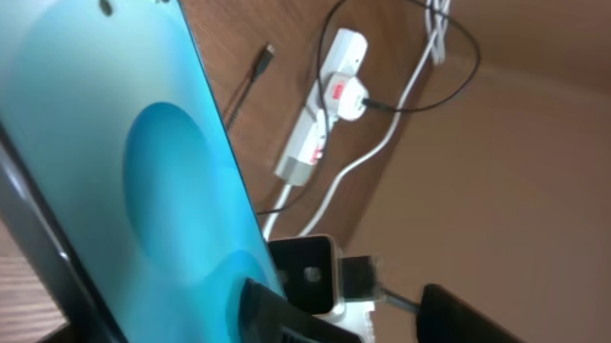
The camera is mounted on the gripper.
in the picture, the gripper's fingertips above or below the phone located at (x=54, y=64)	below
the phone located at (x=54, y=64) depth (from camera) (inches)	2.5
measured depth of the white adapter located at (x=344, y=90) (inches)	17.9
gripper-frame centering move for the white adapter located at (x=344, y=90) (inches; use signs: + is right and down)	[2.7, 2.1]
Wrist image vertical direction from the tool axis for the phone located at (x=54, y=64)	up
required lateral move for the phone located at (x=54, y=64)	left
